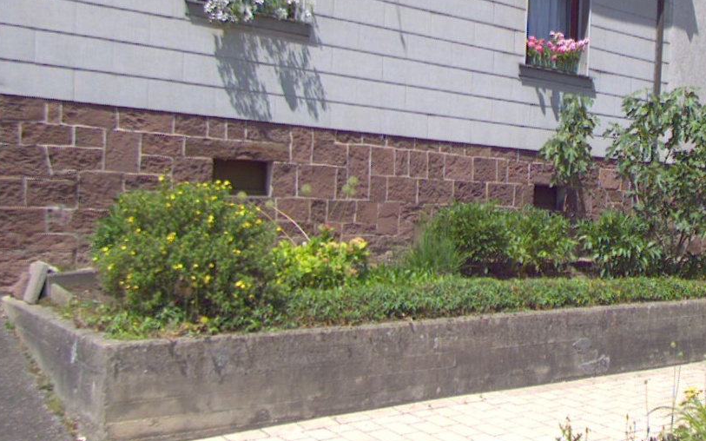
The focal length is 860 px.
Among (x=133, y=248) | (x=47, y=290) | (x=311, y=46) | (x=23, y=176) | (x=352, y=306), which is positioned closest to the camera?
(x=133, y=248)

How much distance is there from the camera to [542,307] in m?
6.72

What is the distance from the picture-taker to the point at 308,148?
28.2 ft

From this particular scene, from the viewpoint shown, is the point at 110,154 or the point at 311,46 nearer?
the point at 110,154

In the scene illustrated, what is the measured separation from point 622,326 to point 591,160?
2814 mm

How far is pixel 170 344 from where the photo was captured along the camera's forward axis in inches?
200

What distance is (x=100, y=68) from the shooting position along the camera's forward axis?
7556mm

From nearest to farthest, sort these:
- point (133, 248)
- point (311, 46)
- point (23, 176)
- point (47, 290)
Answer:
1. point (133, 248)
2. point (47, 290)
3. point (23, 176)
4. point (311, 46)

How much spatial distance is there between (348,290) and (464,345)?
0.93 m

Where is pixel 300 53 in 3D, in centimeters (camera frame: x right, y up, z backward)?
(-48, 155, -849)

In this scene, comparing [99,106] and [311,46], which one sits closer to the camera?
[99,106]

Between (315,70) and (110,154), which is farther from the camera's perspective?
(315,70)

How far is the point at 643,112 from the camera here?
1010cm

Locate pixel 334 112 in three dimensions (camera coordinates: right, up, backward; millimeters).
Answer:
(-161, 1041, -8728)

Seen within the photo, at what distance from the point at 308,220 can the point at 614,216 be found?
128 inches

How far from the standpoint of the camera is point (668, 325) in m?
7.42

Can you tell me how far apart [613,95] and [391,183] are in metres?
3.63

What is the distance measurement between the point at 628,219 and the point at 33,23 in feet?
19.6

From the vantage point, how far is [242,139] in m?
8.27

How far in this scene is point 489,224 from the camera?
26.8 feet

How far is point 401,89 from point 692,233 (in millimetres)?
3934

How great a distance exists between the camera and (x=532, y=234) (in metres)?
8.78

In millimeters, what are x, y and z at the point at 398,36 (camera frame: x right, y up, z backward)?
(493, 1850, -9083)
